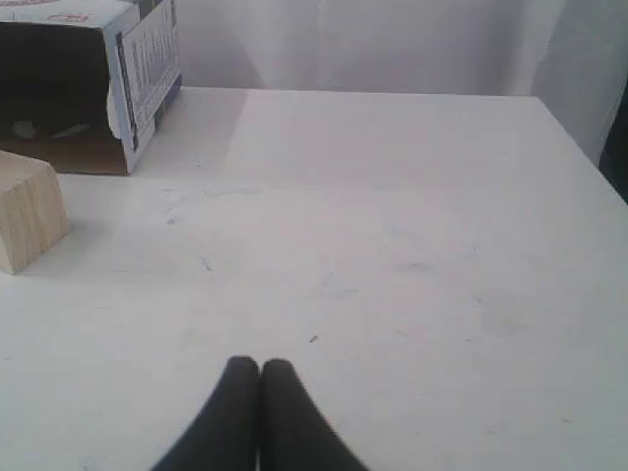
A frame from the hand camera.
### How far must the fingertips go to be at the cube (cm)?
About 31.0 cm

